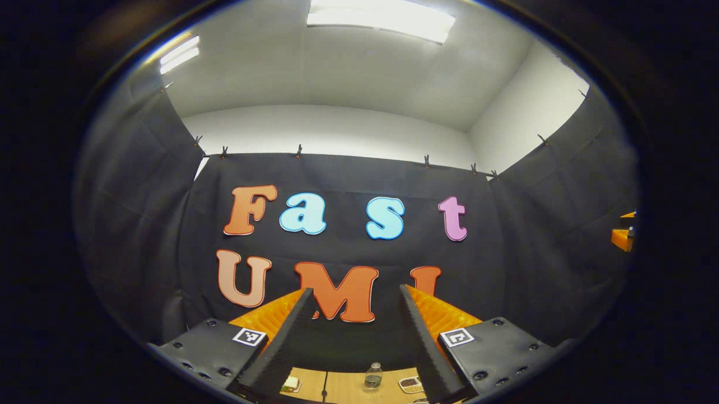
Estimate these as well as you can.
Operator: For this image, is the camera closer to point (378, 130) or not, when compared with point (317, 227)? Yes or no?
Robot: No.
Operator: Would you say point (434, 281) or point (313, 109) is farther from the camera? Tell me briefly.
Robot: Between point (434, 281) and point (313, 109), the one lying at greater depth is point (313, 109).
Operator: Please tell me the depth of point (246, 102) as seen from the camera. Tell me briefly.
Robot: In camera coordinates, point (246, 102) has a depth of 6.7 ft.
